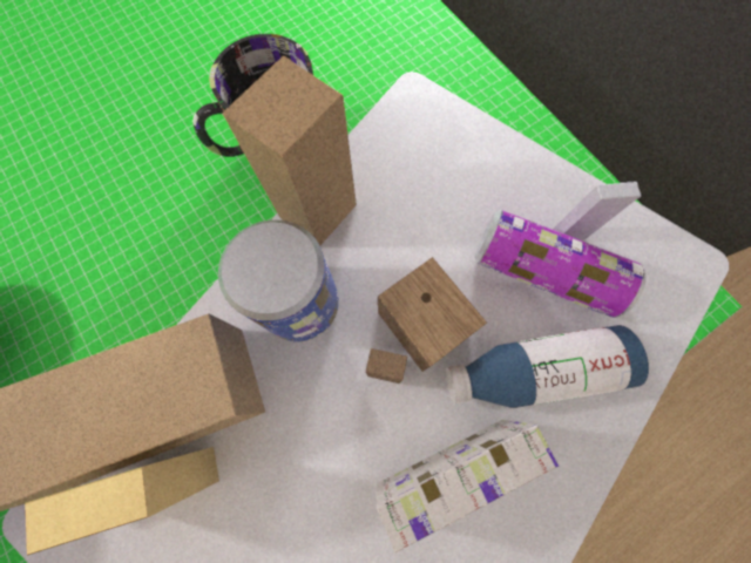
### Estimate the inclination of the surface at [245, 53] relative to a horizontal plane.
88°

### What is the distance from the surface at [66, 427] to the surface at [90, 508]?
7 cm

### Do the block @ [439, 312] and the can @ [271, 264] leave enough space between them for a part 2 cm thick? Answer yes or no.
Yes

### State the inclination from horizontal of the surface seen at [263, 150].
89°

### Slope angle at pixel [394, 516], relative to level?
0°

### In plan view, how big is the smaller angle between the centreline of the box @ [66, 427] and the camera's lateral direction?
21°

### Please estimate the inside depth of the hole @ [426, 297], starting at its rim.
1 cm

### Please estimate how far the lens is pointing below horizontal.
73°

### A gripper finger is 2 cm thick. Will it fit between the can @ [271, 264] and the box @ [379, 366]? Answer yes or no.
Yes

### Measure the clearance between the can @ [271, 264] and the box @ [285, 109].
2 cm

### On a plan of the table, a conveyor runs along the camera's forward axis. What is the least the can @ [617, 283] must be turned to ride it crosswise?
24°

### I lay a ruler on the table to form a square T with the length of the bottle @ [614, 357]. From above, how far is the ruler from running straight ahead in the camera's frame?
9°

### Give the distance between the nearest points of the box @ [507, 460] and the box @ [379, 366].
6 cm

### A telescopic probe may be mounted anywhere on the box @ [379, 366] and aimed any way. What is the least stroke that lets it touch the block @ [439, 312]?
1 cm

